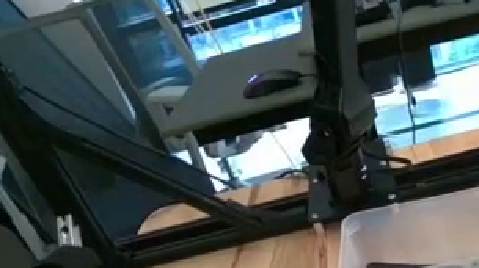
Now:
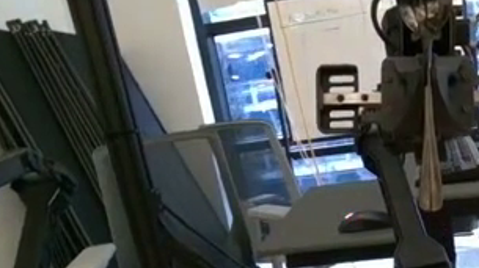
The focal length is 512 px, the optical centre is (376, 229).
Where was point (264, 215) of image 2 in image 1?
[165, 98]
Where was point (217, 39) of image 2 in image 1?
out of view
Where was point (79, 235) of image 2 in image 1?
out of view
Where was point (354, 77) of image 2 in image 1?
out of view
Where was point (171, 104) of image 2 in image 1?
out of view
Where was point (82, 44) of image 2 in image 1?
out of view
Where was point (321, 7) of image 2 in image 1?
out of view
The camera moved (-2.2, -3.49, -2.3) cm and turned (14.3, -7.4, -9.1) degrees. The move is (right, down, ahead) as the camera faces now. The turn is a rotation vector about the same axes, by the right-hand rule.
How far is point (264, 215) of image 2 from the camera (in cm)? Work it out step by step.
In image 1: (165, 98)
Lens distortion: small
With the camera's turn undone = (165, 98) rotated by (-14.3, 7.4, 9.1) degrees = (257, 207)
Disparity in y = 207 - 215 = -8 px, too small to triangulate
Estimated depth ≈ 199.4 cm
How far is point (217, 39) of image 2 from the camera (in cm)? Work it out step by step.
In image 1: out of view, so can't triangulate
Estimated depth ≈ 347.6 cm
